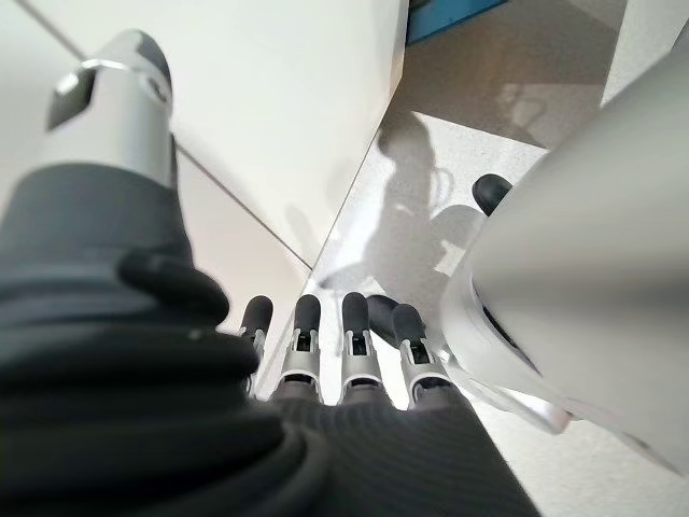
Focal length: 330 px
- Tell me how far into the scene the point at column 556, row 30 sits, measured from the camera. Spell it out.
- six hundred ninety-eight millimetres
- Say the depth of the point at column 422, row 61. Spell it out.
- six hundred ninety millimetres
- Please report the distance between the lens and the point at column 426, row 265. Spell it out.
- five hundred eighty-nine millimetres
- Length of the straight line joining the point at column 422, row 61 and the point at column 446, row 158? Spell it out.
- two hundred nineteen millimetres
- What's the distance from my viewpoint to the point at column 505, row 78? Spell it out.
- six hundred seventy-three millimetres
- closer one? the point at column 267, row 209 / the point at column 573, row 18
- the point at column 267, row 209
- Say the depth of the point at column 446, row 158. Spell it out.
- six hundred thirty-seven millimetres
